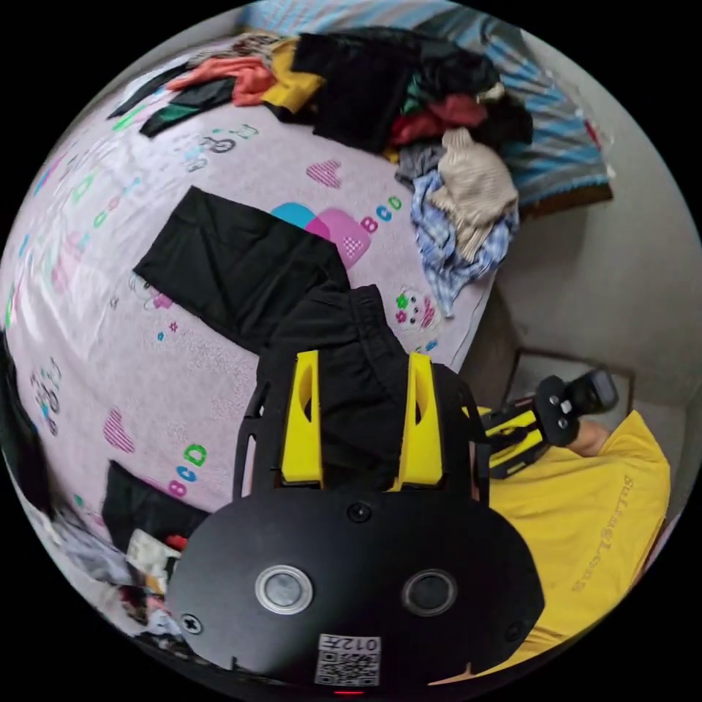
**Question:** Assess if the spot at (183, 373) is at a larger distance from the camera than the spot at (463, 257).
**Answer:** no

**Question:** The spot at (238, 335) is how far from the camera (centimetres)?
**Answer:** Looks like 32.8 centimeters.

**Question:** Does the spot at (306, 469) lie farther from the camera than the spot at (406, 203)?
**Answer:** no

